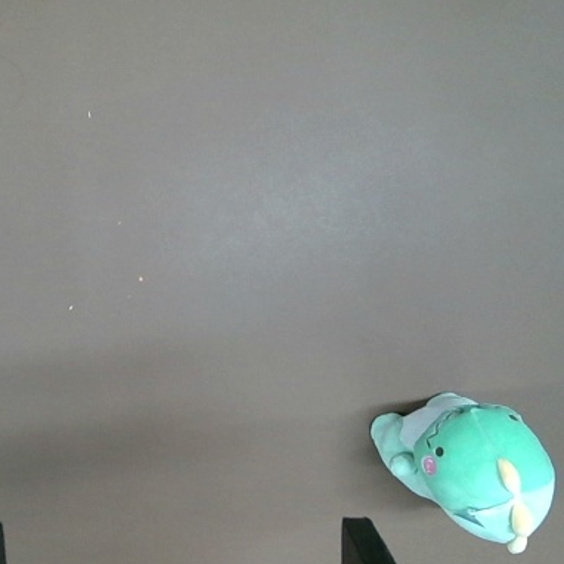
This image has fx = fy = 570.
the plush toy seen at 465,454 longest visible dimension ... 145 mm
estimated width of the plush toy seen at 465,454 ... 98 mm
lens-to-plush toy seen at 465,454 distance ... 453 mm
